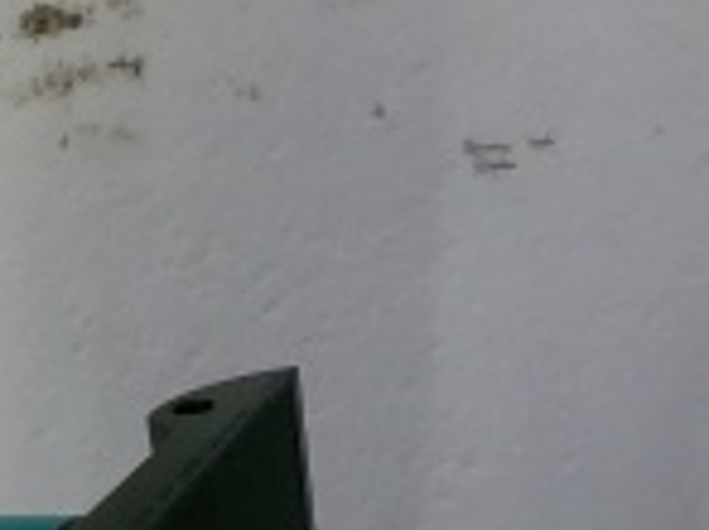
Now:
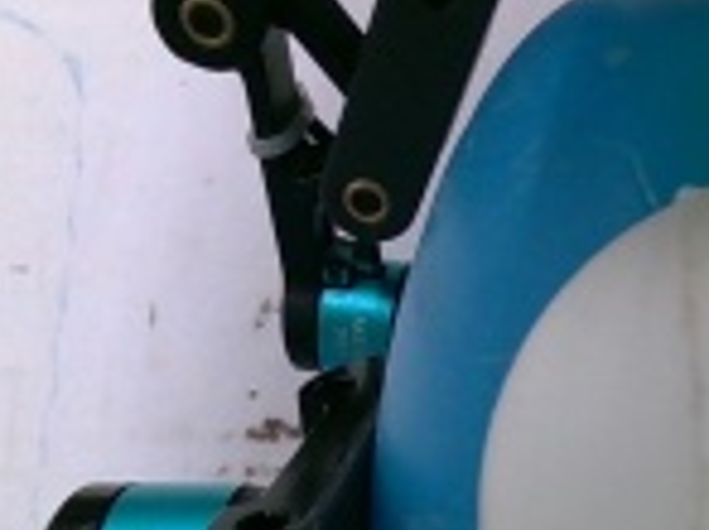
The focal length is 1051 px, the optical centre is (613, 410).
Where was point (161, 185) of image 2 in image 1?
out of view
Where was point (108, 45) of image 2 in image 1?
out of view
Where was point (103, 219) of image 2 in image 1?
out of view
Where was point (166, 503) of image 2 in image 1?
on the gripper
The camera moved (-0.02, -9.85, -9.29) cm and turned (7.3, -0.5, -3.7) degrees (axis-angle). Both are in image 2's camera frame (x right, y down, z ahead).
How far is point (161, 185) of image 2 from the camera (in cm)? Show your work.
Match in image 1: out of view, so can't triangulate
Estimated depth ≈ 29.6 cm
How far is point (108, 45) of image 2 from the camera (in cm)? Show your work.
Match in image 1: out of view, so can't triangulate
Estimated depth ≈ 30.0 cm
